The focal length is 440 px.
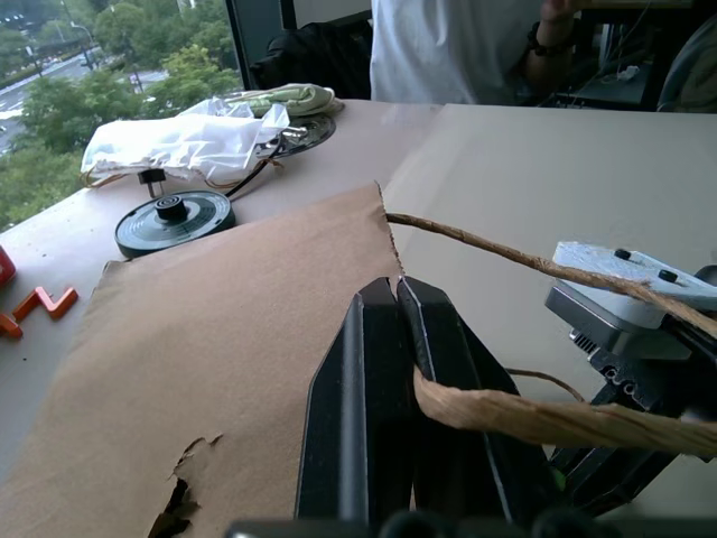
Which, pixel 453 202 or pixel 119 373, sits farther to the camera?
pixel 453 202

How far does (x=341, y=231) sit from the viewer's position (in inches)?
5.75

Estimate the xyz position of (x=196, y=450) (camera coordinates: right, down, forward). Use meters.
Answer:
(-0.039, 0.042, 0.103)

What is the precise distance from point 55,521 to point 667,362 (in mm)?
186

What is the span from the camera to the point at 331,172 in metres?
0.527

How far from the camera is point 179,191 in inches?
19.98

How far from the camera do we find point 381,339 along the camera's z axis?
0.069m

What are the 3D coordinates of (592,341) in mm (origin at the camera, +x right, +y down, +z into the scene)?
(80, 23, 152)

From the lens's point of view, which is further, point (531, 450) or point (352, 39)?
point (352, 39)

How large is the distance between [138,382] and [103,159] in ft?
1.664

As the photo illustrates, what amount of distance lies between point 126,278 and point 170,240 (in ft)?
0.707

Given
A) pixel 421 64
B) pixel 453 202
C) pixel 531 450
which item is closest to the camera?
pixel 531 450

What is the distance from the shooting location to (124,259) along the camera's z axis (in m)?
0.404

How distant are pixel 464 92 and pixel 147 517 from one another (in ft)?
3.090

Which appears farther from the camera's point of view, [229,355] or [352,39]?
[352,39]

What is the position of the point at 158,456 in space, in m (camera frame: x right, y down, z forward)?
(-0.049, 0.045, 0.106)

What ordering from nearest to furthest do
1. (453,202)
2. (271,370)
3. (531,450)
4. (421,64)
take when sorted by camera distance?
(531,450), (271,370), (453,202), (421,64)

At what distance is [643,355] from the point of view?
5.65 inches

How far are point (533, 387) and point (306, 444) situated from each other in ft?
0.708

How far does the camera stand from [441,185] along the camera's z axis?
1.539 ft

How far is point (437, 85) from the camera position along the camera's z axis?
2.955ft

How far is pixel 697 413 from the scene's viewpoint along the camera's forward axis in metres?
0.135

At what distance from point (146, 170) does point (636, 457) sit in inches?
20.52
